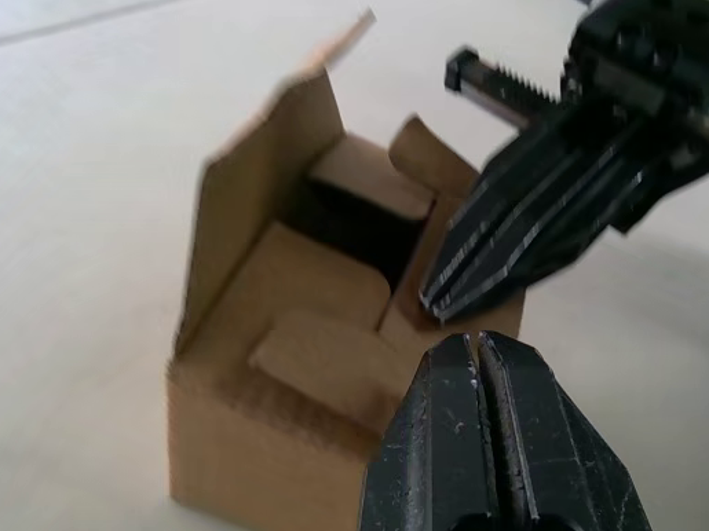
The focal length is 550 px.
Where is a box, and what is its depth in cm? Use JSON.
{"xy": [304, 332], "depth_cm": 10.9}
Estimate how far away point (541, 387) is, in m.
0.07
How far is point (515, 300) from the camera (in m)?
0.13
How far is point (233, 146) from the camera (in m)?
0.09
